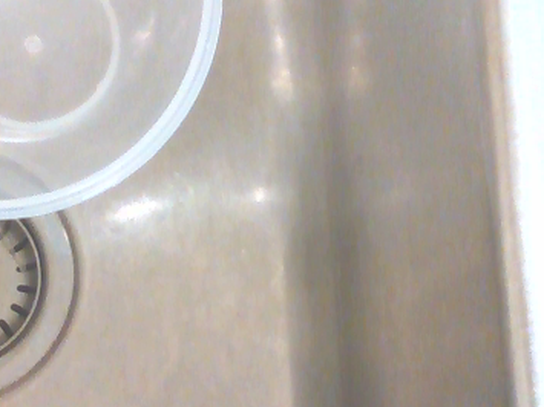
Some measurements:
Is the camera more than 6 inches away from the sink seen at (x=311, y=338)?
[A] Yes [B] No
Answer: [A]
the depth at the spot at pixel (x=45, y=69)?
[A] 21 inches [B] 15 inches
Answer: [B]
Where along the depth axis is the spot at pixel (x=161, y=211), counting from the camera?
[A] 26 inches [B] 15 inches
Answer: [B]
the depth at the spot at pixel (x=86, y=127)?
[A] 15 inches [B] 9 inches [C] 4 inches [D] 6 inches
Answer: [A]
